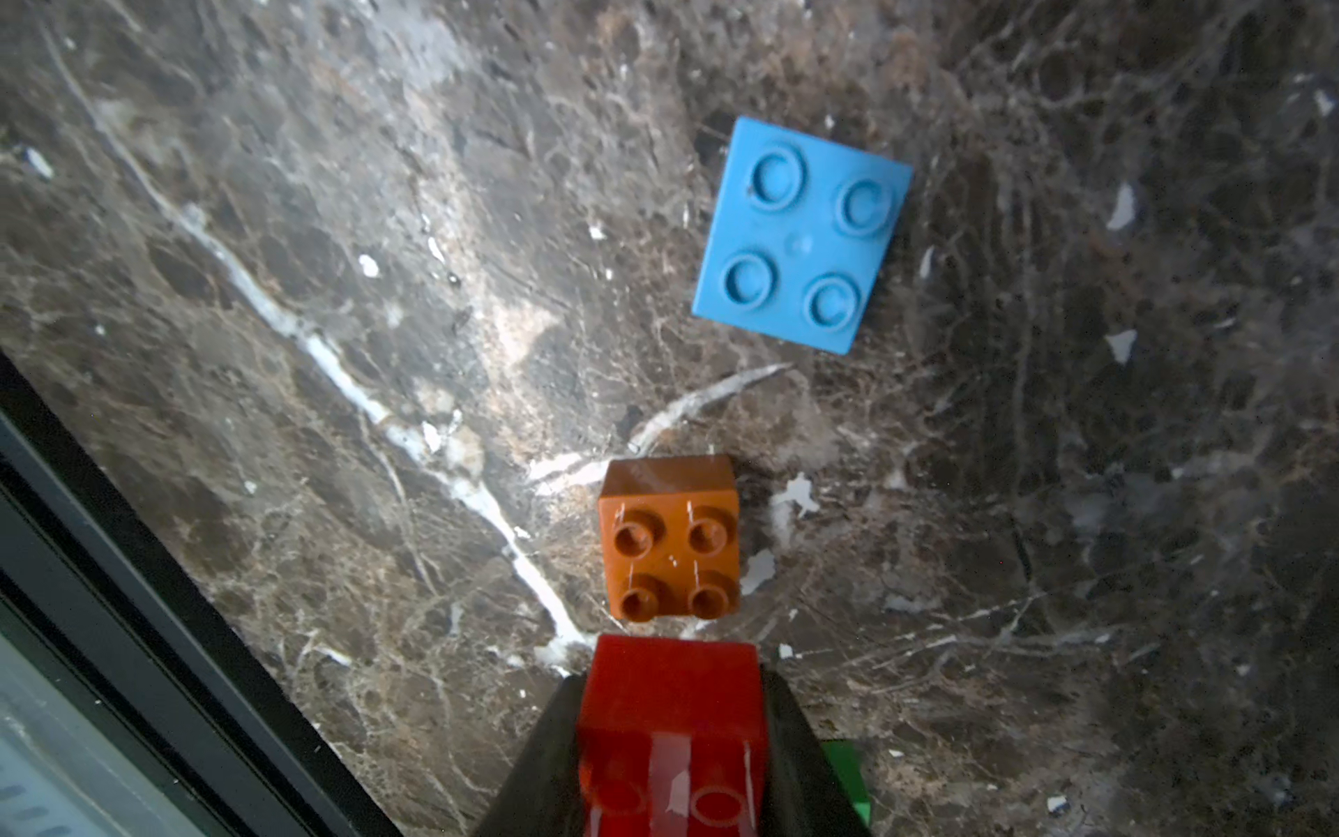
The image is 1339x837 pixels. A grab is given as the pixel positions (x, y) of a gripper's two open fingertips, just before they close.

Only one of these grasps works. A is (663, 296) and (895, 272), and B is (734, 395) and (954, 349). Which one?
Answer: A

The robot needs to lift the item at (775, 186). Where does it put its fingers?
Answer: [[654, 207], [904, 278]]

